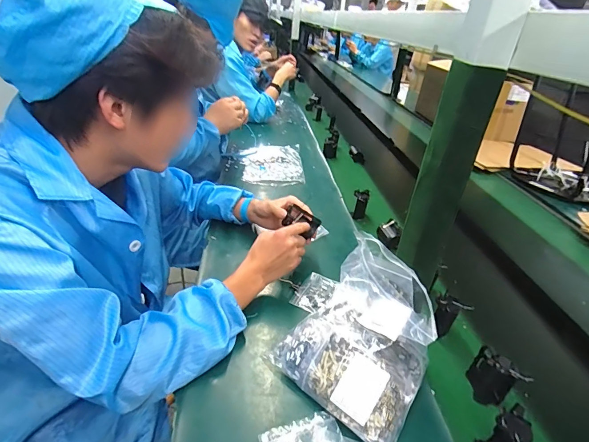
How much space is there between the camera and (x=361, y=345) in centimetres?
47.7

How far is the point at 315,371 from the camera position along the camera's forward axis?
468mm

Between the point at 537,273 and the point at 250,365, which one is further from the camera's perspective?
the point at 537,273

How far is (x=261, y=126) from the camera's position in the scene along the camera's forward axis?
159.0cm

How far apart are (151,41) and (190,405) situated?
459 mm

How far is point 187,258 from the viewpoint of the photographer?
1.150 meters

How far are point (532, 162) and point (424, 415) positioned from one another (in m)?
1.262

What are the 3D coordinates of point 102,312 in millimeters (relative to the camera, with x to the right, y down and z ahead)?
(-244, 116, 448)

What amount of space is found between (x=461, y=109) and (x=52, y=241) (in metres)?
0.500

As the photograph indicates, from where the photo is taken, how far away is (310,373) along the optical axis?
0.471 meters

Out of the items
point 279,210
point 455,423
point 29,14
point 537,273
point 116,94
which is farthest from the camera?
point 537,273

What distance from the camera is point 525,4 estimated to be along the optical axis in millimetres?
326

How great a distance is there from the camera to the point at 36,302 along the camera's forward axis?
0.398m

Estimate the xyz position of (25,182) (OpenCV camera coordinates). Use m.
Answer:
(-0.340, -0.049, 0.444)

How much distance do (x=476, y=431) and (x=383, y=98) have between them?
2.354 m

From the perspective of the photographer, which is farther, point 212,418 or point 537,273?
point 537,273

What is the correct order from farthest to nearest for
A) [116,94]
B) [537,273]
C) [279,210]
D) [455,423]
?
[537,273]
[279,210]
[455,423]
[116,94]

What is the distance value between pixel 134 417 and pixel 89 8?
2.232 ft

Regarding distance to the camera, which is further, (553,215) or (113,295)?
(553,215)

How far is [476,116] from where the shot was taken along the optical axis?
382mm

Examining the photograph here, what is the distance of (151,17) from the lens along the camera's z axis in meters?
0.438

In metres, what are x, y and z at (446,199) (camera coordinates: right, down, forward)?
(0.185, -0.026, 0.429)

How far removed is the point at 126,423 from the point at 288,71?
150.6 cm
